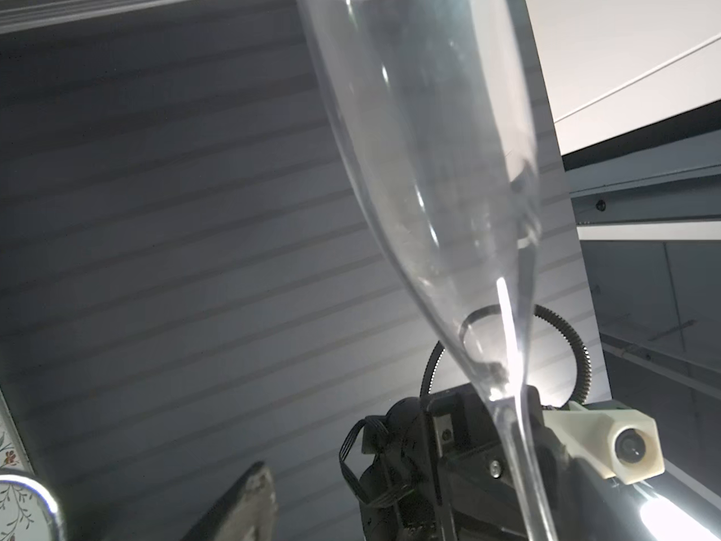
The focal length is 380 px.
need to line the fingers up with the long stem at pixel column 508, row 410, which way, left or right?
Right.
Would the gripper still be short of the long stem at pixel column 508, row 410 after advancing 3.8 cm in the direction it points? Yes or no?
No.
